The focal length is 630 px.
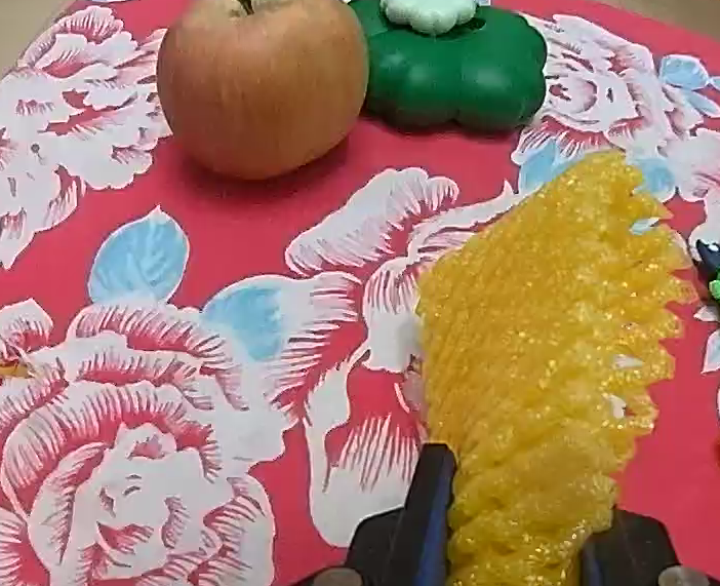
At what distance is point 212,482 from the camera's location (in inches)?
5.97

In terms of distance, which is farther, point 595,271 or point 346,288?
point 346,288

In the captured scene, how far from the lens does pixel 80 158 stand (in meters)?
0.22

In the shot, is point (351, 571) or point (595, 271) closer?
point (351, 571)

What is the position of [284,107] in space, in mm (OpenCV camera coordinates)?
(-24, -54, 181)

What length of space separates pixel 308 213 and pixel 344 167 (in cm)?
2.7

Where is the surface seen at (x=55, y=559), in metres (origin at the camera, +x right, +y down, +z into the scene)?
(-0.079, 0.063, 0.134)

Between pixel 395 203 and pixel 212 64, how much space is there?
0.260 ft

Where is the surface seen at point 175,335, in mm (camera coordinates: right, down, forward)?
(-54, 12, 177)

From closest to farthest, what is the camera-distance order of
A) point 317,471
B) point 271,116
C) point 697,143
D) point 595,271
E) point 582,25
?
point 595,271
point 317,471
point 271,116
point 697,143
point 582,25

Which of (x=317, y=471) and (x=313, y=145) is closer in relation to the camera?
(x=317, y=471)

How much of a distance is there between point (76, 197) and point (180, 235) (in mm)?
45

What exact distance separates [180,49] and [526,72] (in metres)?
0.14

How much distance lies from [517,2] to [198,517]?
31.2 cm

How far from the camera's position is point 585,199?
11.7 cm

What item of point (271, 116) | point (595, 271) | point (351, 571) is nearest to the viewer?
point (351, 571)

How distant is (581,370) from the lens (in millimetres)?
100

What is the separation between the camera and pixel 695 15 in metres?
1.66

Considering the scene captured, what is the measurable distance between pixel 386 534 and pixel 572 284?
0.06 metres

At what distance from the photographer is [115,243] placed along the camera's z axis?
7.64 inches

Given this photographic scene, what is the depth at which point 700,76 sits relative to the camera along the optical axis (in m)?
0.31

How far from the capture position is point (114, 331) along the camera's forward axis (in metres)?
0.17

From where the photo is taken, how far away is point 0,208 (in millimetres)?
199
